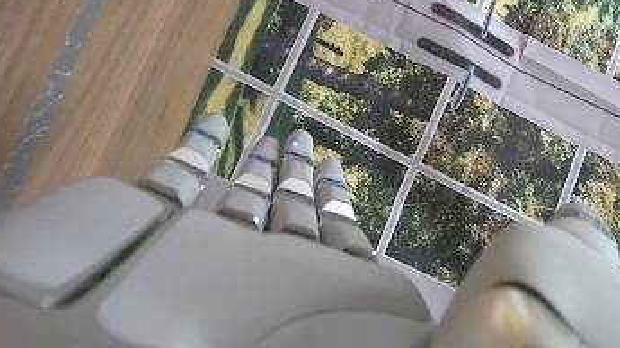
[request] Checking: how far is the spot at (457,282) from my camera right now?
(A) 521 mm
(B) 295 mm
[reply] (A)
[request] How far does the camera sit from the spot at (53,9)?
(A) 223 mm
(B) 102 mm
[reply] (A)
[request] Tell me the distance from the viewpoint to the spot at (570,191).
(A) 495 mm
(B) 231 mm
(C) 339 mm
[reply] (A)
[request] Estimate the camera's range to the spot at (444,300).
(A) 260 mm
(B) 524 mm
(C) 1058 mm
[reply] (B)
